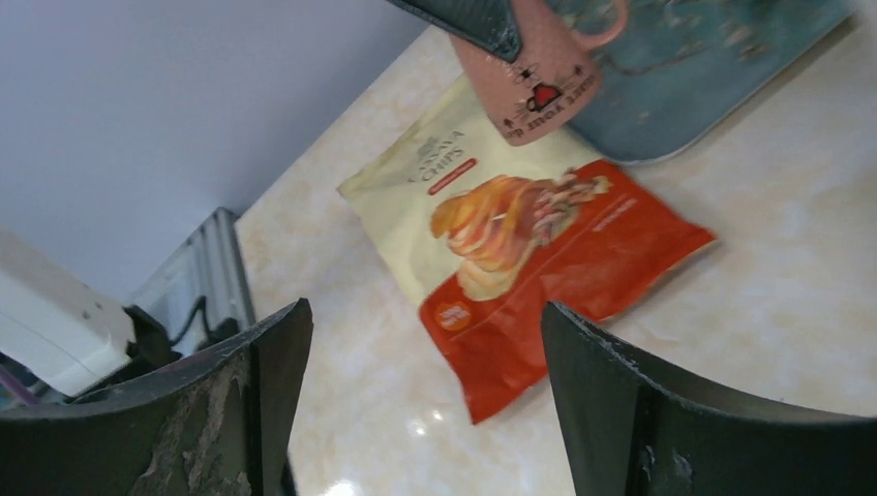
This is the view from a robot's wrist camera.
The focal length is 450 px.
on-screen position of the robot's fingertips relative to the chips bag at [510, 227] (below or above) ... below
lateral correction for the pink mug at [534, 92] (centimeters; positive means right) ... 6.1
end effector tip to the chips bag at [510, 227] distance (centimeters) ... 21.2
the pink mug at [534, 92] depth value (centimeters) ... 26.7
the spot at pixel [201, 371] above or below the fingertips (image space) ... below
